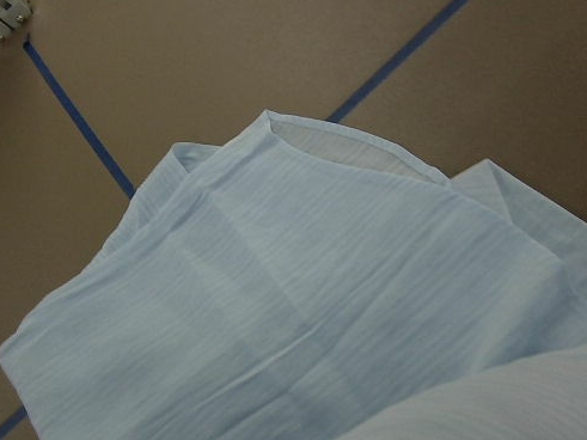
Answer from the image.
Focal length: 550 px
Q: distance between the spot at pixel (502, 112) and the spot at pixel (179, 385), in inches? The spot at pixel (502, 112) and the spot at pixel (179, 385) sit about 11.7 inches from each other.
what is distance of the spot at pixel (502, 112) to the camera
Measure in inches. The depth of the spot at pixel (502, 112) is 15.3 inches.
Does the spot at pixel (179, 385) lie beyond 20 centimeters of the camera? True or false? true
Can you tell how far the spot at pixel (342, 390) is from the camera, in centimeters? The camera is separated from the spot at pixel (342, 390) by 36.1 centimeters.
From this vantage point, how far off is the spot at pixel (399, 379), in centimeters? The range from the camera to the spot at pixel (399, 379) is 35.2 centimeters.
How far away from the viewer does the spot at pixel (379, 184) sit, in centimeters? The spot at pixel (379, 184) appears at a camera distance of 39.8 centimeters.
